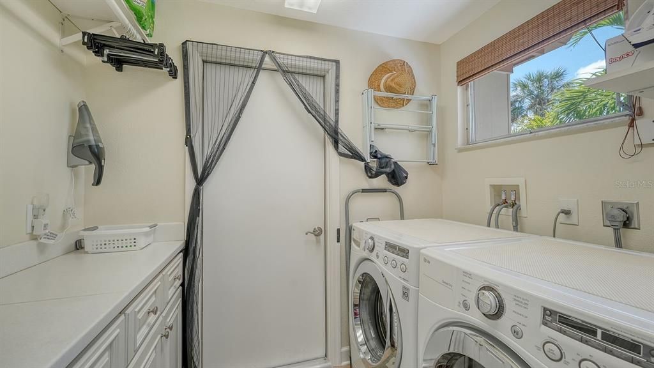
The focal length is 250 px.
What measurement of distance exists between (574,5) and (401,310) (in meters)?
1.67

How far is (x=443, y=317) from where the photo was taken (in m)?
0.86

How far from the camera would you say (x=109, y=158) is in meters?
1.47

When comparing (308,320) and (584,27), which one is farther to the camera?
(308,320)

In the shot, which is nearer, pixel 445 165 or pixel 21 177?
pixel 21 177

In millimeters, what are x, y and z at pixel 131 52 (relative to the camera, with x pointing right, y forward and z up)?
(-1014, 1305, 682)

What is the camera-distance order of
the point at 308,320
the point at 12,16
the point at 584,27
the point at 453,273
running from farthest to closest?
the point at 308,320
the point at 584,27
the point at 12,16
the point at 453,273

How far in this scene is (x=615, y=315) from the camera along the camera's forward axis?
507 millimetres

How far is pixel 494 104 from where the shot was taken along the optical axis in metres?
1.81

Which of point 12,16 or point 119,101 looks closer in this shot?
point 12,16

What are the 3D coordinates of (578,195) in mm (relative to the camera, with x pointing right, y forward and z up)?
(1233, 1228, -55)

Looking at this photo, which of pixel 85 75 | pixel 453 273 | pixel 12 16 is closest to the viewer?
pixel 453 273

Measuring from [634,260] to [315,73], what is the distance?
6.09ft

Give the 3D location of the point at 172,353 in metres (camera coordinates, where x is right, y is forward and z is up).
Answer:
(-0.79, 1.28, -0.87)

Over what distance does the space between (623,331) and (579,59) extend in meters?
1.42

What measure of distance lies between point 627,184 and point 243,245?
2.03 m

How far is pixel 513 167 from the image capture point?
1.53m

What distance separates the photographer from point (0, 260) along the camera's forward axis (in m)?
0.91

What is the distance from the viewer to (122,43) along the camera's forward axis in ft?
4.21

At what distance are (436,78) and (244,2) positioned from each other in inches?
61.9

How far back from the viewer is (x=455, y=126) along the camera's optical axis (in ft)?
6.52

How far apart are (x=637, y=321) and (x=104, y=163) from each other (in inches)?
82.5

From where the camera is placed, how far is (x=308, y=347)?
1.84m
